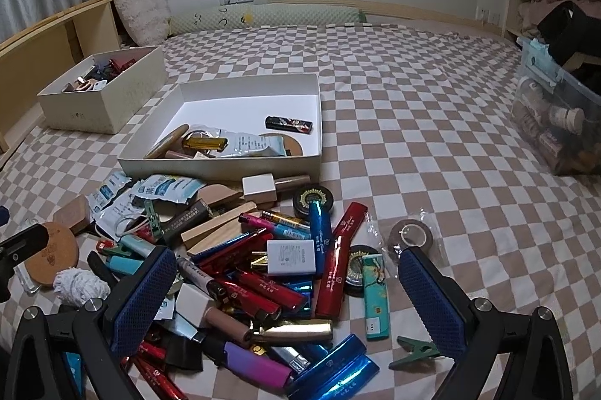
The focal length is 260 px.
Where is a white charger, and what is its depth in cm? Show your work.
Location: (290, 257)
Edges: (267, 258), (315, 256)
Size in the image = √((315 - 267)² + (258 - 256)²) = 48 px
True size ≈ 4.6 cm
Distance = focal length × true size / size in the image = 260 × 4.6 / 48 = 24.9 cm
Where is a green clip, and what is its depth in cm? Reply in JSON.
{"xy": [414, 351], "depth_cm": 16.8}
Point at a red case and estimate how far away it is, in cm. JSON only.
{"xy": [339, 259], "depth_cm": 23.9}
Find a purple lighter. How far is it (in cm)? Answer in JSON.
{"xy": [252, 364], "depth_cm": 17.1}
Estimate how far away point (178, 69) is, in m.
0.725
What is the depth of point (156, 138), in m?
0.463
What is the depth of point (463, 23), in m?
1.002
